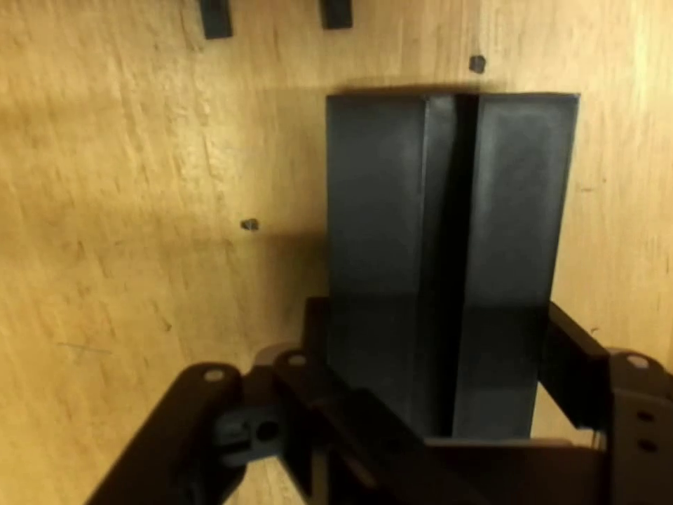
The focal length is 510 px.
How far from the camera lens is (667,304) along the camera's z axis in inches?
7.54

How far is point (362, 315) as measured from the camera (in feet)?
0.447

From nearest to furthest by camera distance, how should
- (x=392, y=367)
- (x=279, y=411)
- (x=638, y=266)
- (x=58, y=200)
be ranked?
(x=279, y=411) → (x=392, y=367) → (x=58, y=200) → (x=638, y=266)

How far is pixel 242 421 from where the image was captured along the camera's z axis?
0.110 metres

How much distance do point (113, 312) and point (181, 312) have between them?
2.3cm

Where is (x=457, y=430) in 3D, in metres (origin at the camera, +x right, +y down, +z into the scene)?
(0.036, 0.052, 0.151)

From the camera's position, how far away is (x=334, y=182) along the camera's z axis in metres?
0.125

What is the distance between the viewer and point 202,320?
0.589 feet

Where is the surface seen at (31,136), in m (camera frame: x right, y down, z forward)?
(-0.092, -0.035, 0.155)

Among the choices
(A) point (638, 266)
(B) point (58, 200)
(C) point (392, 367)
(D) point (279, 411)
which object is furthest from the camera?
(A) point (638, 266)

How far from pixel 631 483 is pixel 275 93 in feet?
0.429

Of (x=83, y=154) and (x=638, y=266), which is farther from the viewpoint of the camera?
(x=638, y=266)

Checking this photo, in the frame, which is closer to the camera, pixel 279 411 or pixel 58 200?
pixel 279 411

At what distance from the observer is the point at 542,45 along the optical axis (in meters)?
0.158

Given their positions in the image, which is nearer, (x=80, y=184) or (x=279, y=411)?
(x=279, y=411)

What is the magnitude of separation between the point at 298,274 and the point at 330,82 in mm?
63

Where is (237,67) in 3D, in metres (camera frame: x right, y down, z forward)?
(-0.029, -0.055, 0.153)

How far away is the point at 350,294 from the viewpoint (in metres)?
0.135

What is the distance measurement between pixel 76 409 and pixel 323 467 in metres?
0.128

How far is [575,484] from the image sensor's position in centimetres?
8.6

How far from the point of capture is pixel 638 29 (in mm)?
158

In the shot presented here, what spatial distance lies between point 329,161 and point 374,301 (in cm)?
3.8

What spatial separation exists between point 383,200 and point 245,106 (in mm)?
59
